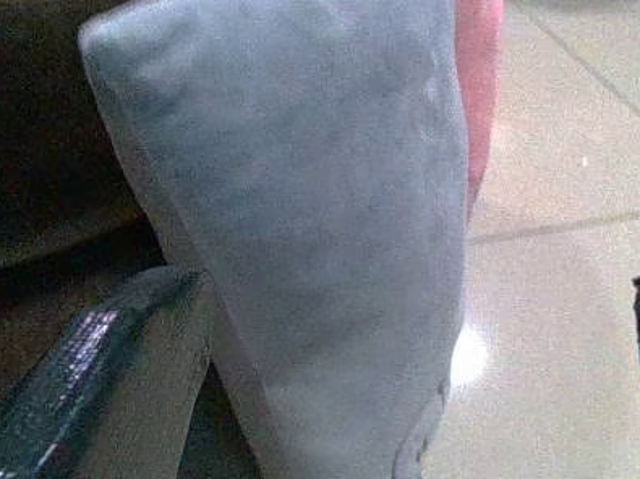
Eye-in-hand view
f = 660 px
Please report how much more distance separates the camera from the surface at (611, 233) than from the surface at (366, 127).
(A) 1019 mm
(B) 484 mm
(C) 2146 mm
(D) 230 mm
(B)
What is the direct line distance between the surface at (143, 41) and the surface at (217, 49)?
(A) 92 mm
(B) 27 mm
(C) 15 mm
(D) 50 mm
(B)
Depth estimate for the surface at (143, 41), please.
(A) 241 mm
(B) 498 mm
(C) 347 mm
(A)
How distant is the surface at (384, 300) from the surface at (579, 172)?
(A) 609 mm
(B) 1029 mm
(A)
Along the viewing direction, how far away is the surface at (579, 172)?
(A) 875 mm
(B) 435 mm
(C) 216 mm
(A)
